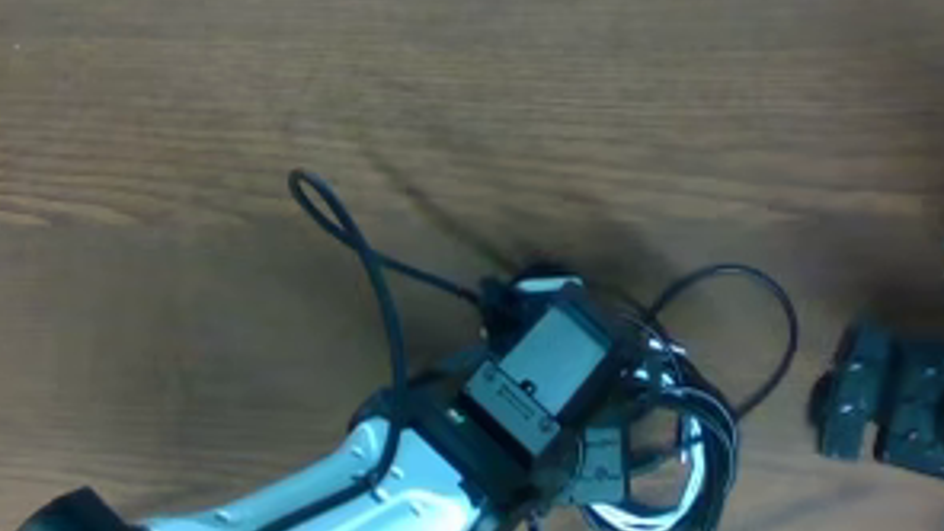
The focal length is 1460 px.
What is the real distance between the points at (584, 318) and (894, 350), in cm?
16.5
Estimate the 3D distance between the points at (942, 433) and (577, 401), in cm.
17.7
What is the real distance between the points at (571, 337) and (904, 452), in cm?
17.3
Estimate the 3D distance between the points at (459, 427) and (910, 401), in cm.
22.4
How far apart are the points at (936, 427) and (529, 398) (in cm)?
19.9
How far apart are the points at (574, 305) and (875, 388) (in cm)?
16.4
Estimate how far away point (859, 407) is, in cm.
72.3
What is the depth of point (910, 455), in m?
0.70
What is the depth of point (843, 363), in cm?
72.7
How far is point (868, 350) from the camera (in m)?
0.73
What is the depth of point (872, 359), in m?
0.73
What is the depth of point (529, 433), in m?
0.69
